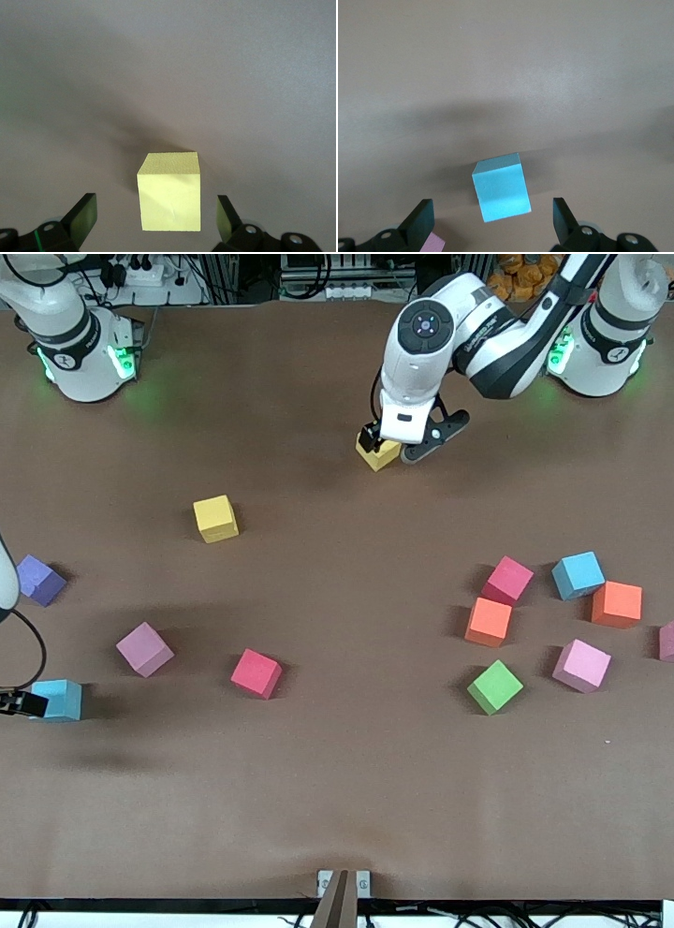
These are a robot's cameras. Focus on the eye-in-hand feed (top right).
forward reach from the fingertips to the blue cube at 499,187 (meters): 0.071
